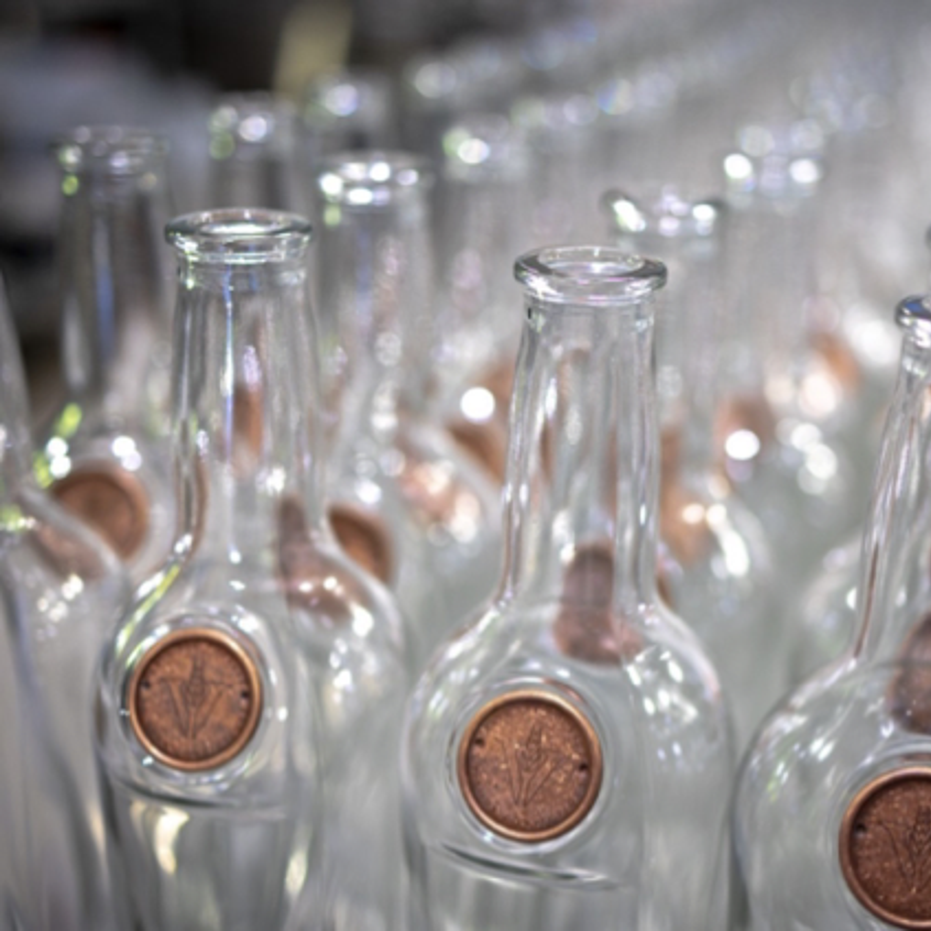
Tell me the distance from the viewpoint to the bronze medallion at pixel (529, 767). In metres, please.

0.453 metres

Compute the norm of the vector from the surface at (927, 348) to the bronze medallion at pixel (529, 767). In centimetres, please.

11.6 centimetres

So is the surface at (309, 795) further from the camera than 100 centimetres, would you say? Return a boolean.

false

